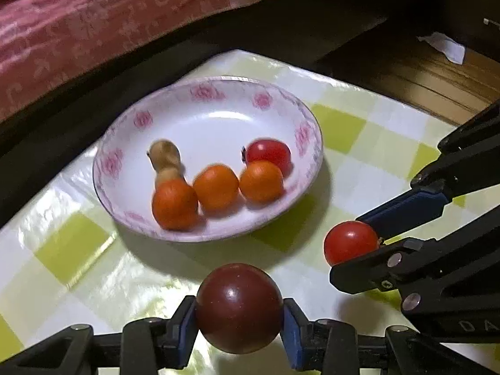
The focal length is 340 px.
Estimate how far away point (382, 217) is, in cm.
16.0
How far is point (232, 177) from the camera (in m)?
0.235
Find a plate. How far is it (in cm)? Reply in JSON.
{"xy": [214, 116], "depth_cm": 30.5}
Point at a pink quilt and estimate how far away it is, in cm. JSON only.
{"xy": [39, 2], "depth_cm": 21.9}
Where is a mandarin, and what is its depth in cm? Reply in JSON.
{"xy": [174, 203], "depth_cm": 21.3}
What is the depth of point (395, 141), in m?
0.281
